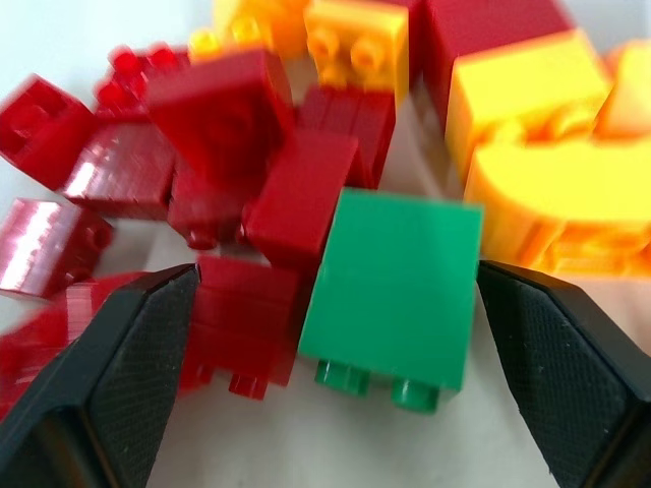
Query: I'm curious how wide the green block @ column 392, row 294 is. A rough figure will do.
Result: 0.03 m
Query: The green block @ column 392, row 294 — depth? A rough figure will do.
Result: 0.08 m
